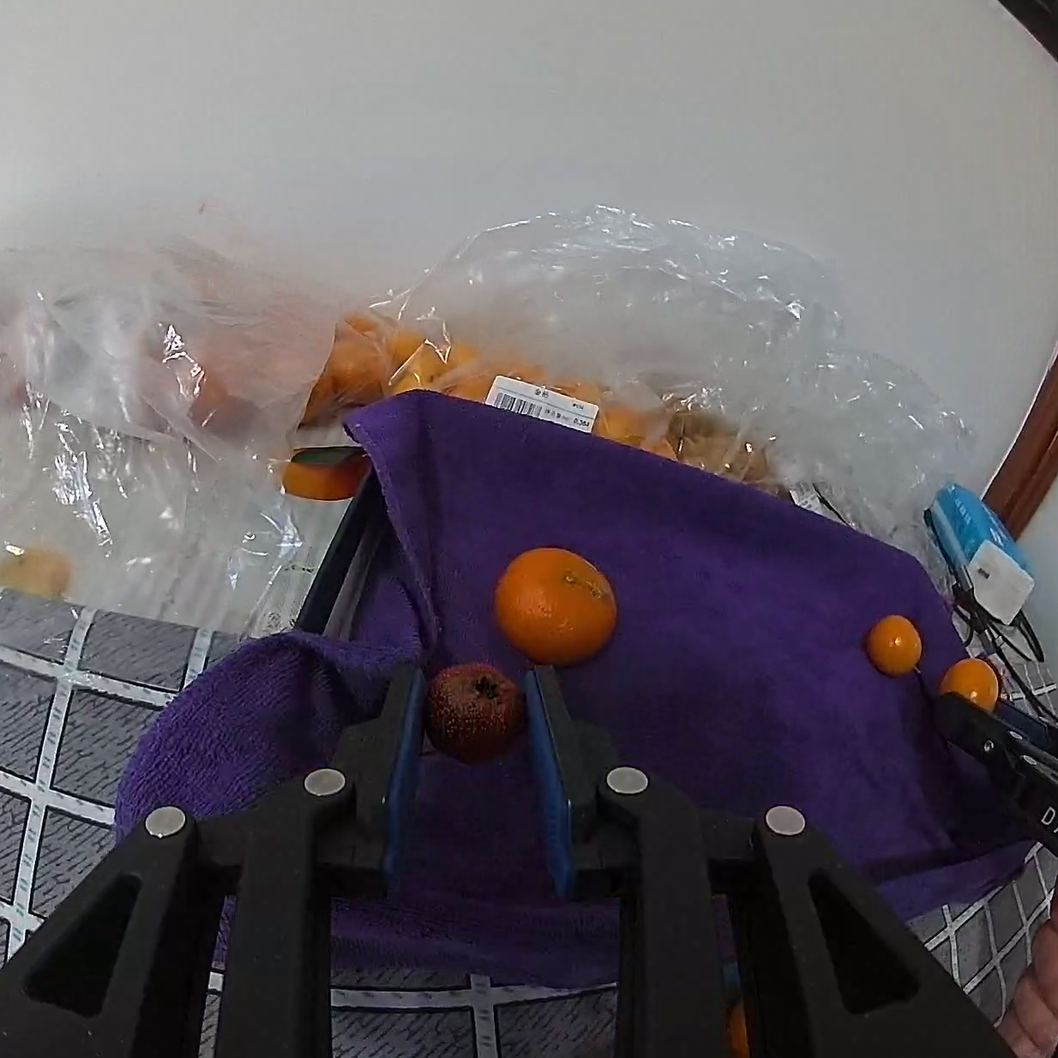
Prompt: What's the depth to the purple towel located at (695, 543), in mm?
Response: The purple towel located at (695, 543) sits about 246 mm away.

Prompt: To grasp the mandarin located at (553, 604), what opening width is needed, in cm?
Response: About 4.1 cm, judging by the image.

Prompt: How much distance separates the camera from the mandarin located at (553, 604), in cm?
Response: That's 16.2 cm.

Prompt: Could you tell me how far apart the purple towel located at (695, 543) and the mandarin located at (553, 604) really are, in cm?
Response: Estimated: 12.2 cm.

